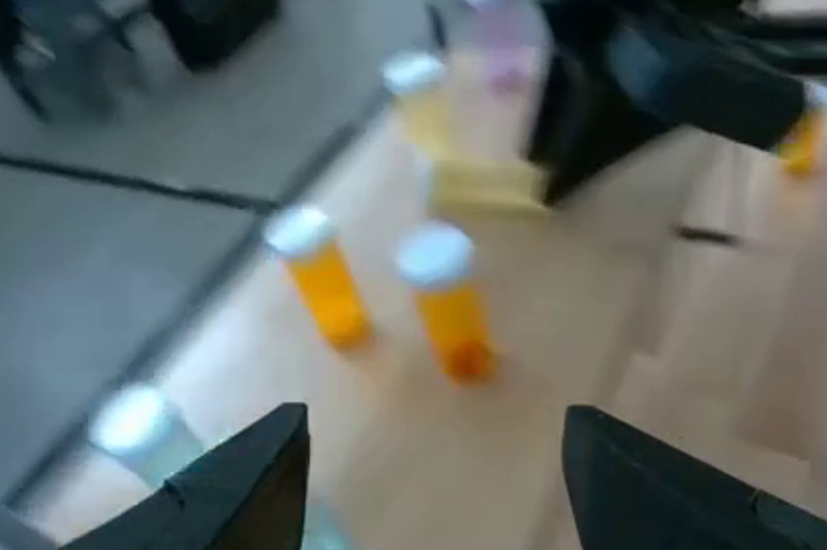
Would a small leftward shift of the gripper, as seen by the wrist camera, take it away from or toward the translucent orange bottle at x=298, y=232? Toward.
Looking at this photo, which side of the translucent orange bottle at x=298, y=232 holds the white cap at x=436, y=251, right or left? Right.
